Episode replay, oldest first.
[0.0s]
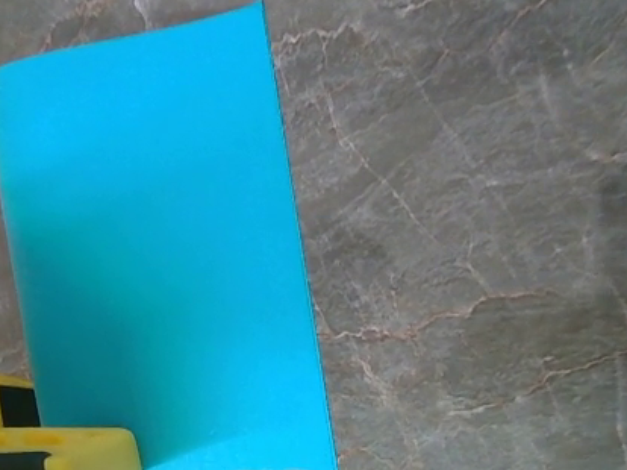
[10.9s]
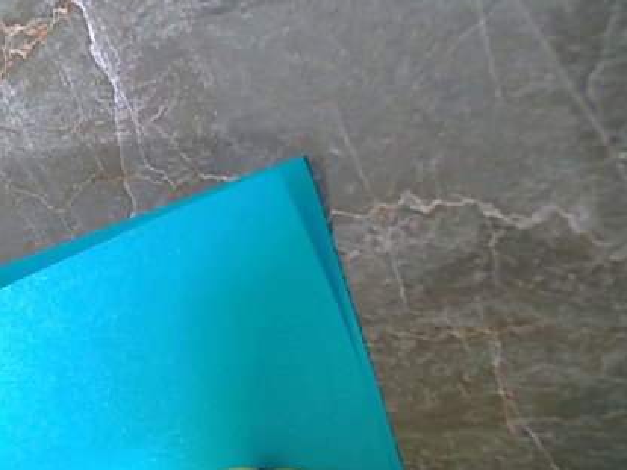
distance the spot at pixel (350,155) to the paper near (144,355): 4 cm
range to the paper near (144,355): 8 cm
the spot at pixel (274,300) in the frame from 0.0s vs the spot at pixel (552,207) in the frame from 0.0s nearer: the spot at pixel (552,207) in the frame from 0.0s
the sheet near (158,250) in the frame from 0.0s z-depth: 15 cm
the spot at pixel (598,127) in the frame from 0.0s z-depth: 11 cm
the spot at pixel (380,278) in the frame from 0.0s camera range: 13 cm
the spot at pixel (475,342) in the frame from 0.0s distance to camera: 12 cm
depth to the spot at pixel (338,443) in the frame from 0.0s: 14 cm
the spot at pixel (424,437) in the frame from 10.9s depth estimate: 8 cm
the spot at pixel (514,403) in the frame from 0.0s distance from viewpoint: 12 cm
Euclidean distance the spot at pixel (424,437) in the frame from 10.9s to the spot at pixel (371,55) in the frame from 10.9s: 5 cm
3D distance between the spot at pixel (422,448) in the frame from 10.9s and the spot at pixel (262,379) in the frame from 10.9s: 2 cm
